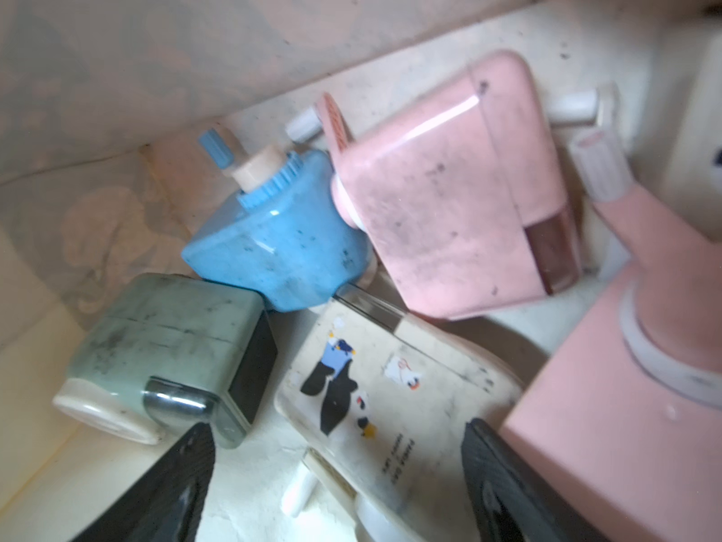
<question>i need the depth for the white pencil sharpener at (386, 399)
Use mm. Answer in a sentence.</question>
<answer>The z-distance from the camera to the white pencil sharpener at (386, 399) is 120 mm.</answer>
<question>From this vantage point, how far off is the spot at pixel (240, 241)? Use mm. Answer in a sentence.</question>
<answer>The depth of the spot at pixel (240, 241) is 148 mm.</answer>
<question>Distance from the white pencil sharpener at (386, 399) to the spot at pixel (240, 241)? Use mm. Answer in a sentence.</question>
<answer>The Euclidean distance from the spot at pixel (240, 241) to the white pencil sharpener at (386, 399) measures 97 mm.</answer>
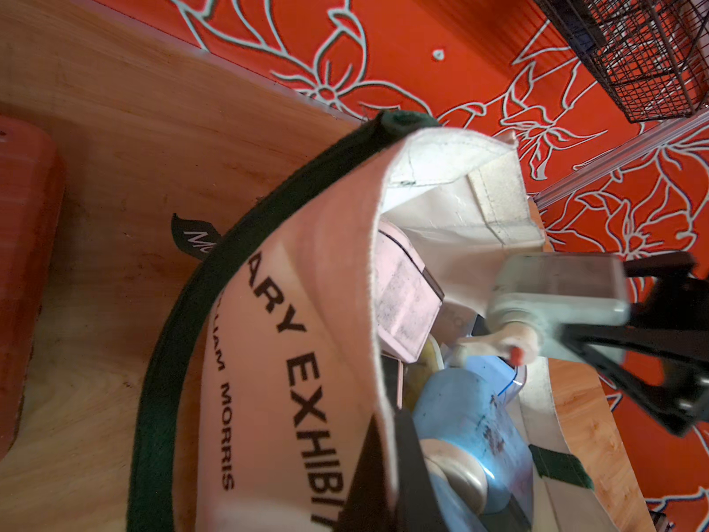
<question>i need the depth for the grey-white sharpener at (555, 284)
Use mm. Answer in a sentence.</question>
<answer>The z-distance from the camera to the grey-white sharpener at (555, 284) is 191 mm.</answer>
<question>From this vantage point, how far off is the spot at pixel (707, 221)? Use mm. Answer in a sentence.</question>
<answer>The depth of the spot at pixel (707, 221) is 523 mm.</answer>
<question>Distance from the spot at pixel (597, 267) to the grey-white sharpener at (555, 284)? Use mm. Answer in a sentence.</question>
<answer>The Euclidean distance from the grey-white sharpener at (555, 284) to the spot at pixel (597, 267) measures 30 mm.</answer>
